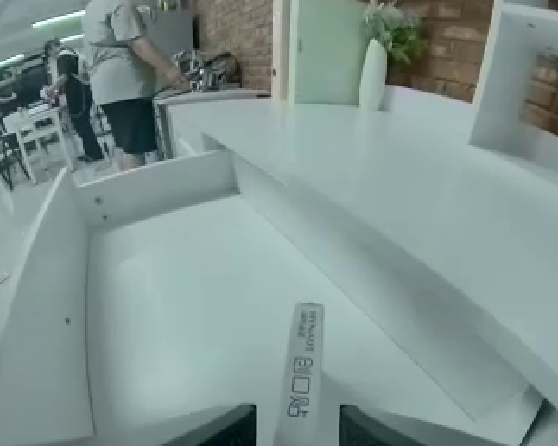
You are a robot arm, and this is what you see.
Question: Tell me the distance from the viewpoint to pixel x=75, y=358. Answer in m. Digits only.
Answer: 0.171

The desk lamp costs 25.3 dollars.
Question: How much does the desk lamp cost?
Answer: 25.3 dollars

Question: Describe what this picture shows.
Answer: A wide-angle view looks into an open white drawer holding a slim white item with dark printing, beside a white surface with a vase of greenery, while people stand in the background.

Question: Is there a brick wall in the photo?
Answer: Yes, a brick wall can be seen in the background.

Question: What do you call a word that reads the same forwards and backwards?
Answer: A palindrome

